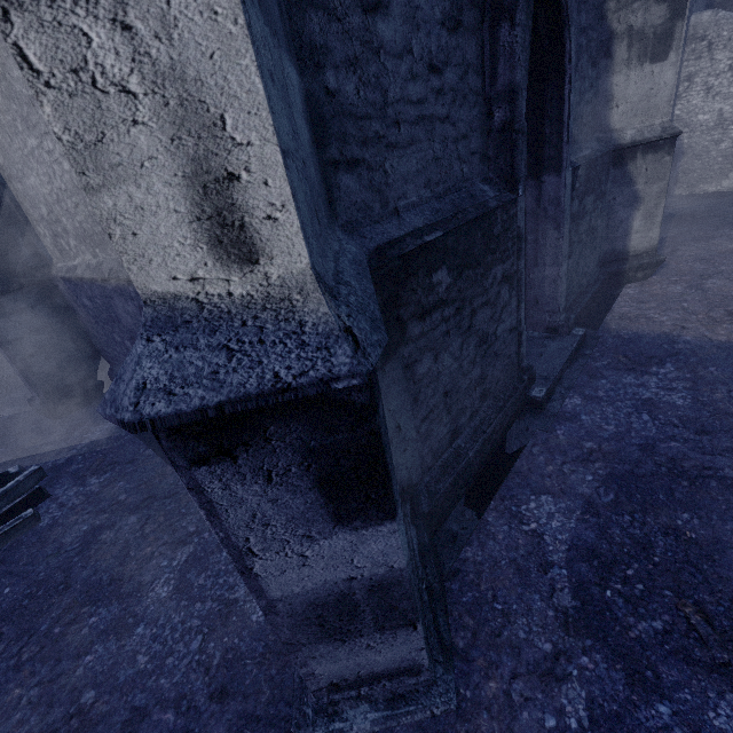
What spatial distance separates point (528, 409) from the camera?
435 cm

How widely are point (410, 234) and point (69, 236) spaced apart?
5.01 meters

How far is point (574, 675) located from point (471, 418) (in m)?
1.94

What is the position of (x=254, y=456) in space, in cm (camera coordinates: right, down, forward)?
(-35, 28, 114)

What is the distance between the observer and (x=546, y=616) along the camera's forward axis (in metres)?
2.52

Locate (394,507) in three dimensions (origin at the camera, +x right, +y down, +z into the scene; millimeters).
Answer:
(103, 520, 1348)

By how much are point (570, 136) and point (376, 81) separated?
320 cm

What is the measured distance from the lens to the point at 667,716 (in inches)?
79.0

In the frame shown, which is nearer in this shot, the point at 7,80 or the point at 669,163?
the point at 7,80

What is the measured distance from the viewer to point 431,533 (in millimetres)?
3080

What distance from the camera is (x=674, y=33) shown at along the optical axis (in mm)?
5363

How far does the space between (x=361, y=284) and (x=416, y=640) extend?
1716 mm

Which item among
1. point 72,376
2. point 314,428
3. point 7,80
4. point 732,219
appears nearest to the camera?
point 314,428

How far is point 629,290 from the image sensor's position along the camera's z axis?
662 centimetres

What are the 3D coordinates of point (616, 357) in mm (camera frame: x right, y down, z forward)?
(3371, -116, 4938)

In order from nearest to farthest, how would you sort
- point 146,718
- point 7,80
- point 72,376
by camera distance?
point 146,718
point 7,80
point 72,376

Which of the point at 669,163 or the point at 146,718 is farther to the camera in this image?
the point at 669,163

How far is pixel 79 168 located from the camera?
86cm

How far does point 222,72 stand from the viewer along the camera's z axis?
0.80 meters

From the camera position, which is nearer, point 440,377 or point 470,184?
point 440,377

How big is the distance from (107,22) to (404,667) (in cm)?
263

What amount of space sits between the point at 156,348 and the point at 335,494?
72 cm

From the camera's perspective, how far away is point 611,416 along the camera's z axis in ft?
13.2
